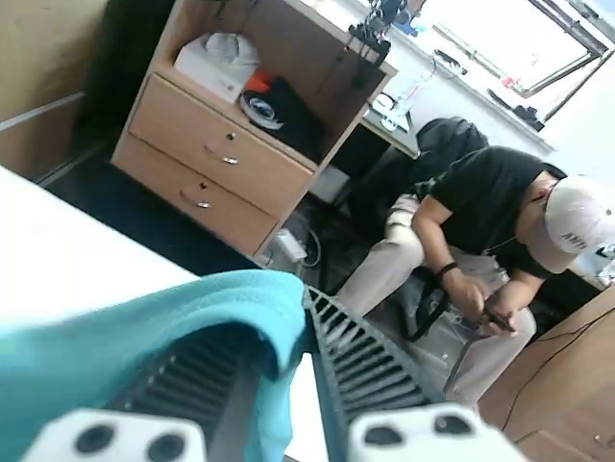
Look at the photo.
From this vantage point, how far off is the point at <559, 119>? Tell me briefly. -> I'd estimate 1.99 m.
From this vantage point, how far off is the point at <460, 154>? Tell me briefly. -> I'd estimate 1.63 m.
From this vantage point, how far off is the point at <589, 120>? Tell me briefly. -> I'd estimate 1.95 m.
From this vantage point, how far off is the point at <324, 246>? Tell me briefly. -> I'd estimate 1.92 m.
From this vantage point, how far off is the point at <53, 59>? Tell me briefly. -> I'd estimate 1.17 m.
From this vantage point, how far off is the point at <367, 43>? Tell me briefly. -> I'd estimate 0.99 m.
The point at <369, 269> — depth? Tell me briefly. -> Close to 1.36 m.
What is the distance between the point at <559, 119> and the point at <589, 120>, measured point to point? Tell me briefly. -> Best guess: 0.12 m.
